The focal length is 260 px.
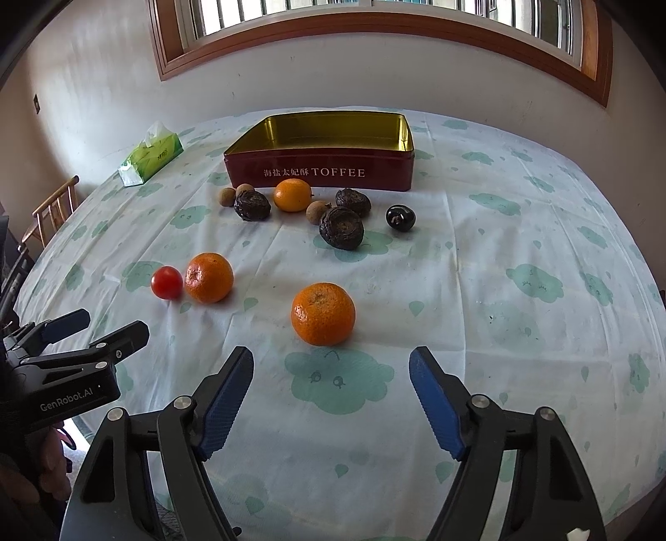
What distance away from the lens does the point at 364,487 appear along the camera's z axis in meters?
0.112

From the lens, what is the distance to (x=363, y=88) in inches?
22.43

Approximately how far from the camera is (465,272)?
0.658 feet

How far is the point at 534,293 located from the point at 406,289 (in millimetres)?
127

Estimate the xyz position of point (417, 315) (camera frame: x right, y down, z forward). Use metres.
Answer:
(0.062, 0.024, 0.179)

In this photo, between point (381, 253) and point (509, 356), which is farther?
point (381, 253)

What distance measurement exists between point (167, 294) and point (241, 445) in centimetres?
14.2

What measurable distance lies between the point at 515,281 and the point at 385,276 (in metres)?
0.124

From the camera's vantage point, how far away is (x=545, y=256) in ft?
0.676

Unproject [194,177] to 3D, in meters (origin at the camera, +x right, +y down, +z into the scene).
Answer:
(-0.231, -0.177, 0.358)

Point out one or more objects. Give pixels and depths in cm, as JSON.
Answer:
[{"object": "toffee tin", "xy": [320, 156], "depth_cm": 25.6}, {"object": "little orange", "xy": [293, 195], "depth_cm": 24.3}]

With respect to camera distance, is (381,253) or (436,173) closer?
(381,253)

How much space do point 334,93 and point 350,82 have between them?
0.060m

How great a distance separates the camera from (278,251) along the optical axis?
0.229 m

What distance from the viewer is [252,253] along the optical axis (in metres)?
0.230

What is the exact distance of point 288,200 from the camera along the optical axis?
24.6 centimetres

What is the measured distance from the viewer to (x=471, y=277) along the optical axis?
0.197 metres

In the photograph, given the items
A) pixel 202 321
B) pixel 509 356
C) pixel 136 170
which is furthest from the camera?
pixel 136 170
